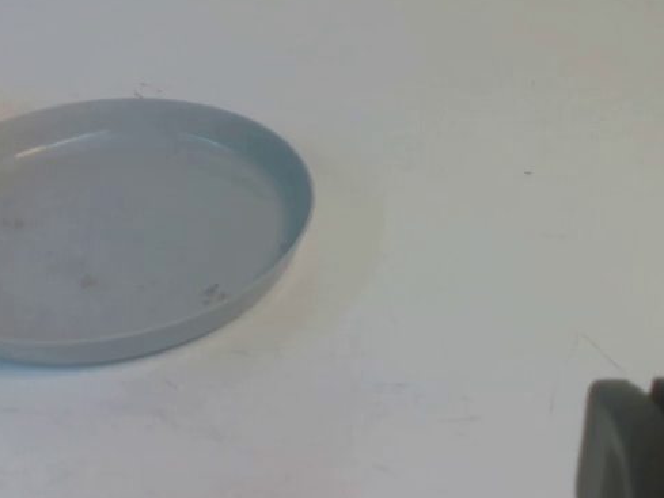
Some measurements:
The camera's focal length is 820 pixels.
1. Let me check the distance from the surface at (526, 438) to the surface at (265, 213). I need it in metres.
0.161 metres.
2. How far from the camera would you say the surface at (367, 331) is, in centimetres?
33.3 centimetres.
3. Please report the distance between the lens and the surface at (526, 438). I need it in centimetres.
29.1 centimetres.
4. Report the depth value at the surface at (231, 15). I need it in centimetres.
55.9 centimetres.
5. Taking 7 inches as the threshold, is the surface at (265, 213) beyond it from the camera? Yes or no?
Yes.
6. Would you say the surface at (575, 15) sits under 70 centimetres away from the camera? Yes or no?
Yes.
